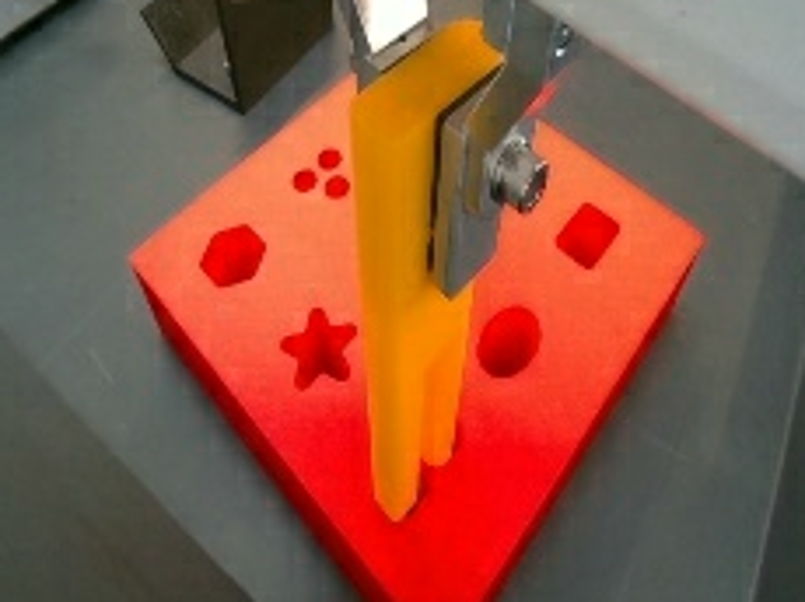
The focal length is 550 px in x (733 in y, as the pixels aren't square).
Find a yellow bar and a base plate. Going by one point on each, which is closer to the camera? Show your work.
Yellow bar: at (418, 337), depth: about 15.8 cm
Base plate: at (253, 285), depth: about 29.0 cm
Comparison: 15.8 < 29.0
Closer to the camera: yellow bar
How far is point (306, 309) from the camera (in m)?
0.282
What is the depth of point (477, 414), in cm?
25.4
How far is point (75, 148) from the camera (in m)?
0.422
